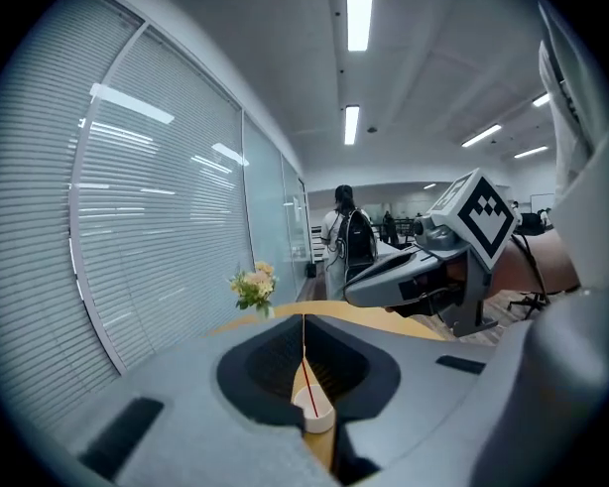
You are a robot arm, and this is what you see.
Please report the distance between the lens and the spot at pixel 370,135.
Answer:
318.2 cm
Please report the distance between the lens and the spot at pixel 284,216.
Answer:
206.0 cm
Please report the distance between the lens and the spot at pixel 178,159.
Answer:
55.4 cm
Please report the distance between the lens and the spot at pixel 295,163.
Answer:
294.1 cm
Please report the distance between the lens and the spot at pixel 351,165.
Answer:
356.2 cm
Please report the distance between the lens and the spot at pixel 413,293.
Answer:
11.5 cm
